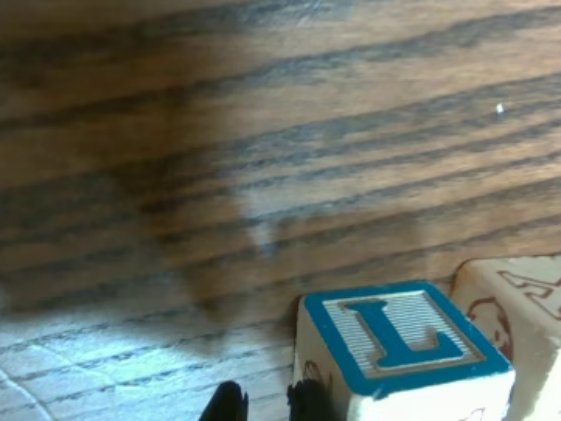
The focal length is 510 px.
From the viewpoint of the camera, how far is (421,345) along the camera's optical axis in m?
0.091

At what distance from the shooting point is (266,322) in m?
0.104

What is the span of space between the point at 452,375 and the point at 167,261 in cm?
5.4

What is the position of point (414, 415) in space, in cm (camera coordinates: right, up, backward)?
(2.2, -3.4, -8.4)

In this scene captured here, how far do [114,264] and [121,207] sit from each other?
11 mm

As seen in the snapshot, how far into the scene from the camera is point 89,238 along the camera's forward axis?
0.087 m

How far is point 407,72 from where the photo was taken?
0.091 meters

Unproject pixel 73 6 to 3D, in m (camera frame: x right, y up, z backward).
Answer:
(-0.030, 0.029, -0.072)

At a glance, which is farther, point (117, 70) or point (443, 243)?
point (443, 243)

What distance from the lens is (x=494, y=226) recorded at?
111 millimetres

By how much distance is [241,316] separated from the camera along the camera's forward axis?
0.102 meters

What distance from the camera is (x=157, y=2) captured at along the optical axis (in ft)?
0.247

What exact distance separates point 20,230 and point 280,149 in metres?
0.046

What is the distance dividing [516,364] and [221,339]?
0.057 m

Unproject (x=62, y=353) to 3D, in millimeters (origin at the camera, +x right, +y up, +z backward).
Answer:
(-42, -28, -95)

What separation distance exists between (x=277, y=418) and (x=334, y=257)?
0.143 feet

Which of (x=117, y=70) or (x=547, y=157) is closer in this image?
(x=117, y=70)

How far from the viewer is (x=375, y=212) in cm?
10.1

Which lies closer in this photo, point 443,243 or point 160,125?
point 160,125

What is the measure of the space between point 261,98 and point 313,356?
49mm

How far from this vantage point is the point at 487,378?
0.279 ft
